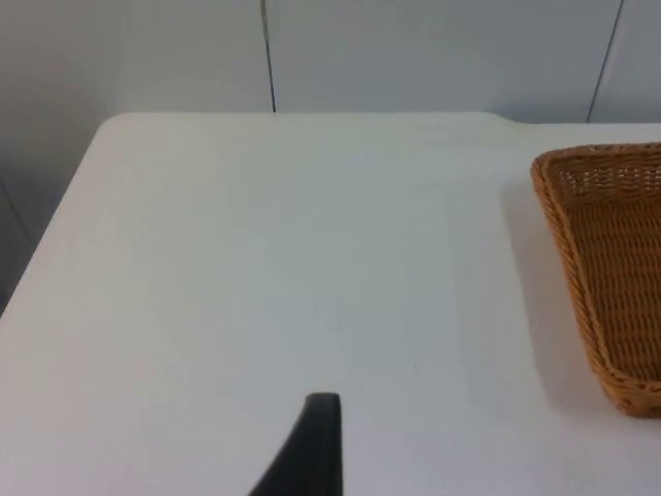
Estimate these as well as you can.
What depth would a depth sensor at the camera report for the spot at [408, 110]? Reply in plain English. The spot at [408, 110] is at a depth of 823mm.
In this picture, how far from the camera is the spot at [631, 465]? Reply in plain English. The range from the camera to the spot at [631, 465] is 460mm.
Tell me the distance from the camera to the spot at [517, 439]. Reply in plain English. The spot at [517, 439] appears at a camera distance of 475mm.
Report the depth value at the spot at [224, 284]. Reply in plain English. The spot at [224, 284] has a depth from the camera of 594mm.
